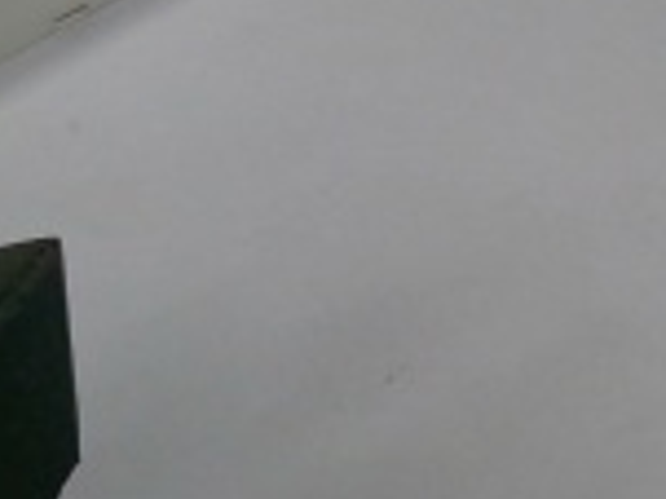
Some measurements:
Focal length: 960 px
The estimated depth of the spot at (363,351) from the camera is 0.167 m.
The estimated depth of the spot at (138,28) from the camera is 0.206 m.
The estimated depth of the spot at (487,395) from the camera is 0.164 m.
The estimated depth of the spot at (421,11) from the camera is 0.220 m.
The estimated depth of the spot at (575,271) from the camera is 0.182 m.
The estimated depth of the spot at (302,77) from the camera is 0.204 m.
